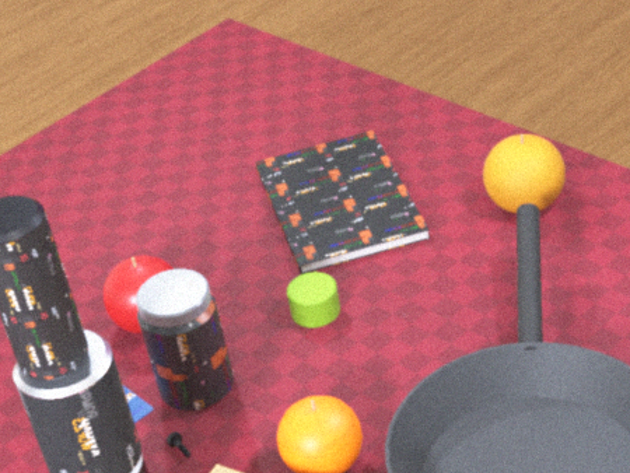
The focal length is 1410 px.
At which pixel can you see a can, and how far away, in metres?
(83, 421), 1.032 metres

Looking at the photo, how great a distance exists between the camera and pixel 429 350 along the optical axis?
131.7 centimetres

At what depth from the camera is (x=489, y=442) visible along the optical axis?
47.54 inches

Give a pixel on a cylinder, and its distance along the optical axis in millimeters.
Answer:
[314,300], 1349 millimeters

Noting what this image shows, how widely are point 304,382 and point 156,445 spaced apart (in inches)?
5.84

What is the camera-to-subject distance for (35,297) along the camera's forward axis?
3.194 ft

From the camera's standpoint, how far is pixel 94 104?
1.759 meters

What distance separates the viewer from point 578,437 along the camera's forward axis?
1.198 metres

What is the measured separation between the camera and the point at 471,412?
1.240m

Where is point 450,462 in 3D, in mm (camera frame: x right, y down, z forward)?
(115, 192, 1196)

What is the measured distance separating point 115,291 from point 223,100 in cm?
43.6

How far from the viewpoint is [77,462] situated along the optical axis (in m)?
1.055

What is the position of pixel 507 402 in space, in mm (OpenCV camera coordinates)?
(170, 146, 1243)

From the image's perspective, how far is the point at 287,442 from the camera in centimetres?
117.7
